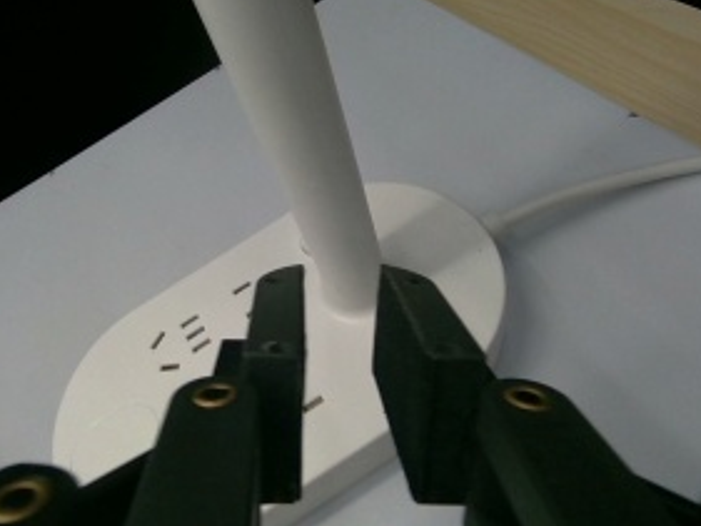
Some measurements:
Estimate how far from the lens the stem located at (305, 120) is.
0.125 meters

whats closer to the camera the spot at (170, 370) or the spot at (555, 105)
the spot at (170, 370)

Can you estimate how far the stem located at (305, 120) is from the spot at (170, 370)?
0.118 meters

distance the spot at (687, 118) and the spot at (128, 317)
0.274 meters

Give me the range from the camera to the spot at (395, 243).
0.211 meters

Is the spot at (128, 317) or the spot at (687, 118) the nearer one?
the spot at (128, 317)

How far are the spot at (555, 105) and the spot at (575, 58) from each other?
0.063 meters

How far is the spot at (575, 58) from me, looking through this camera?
0.317 meters

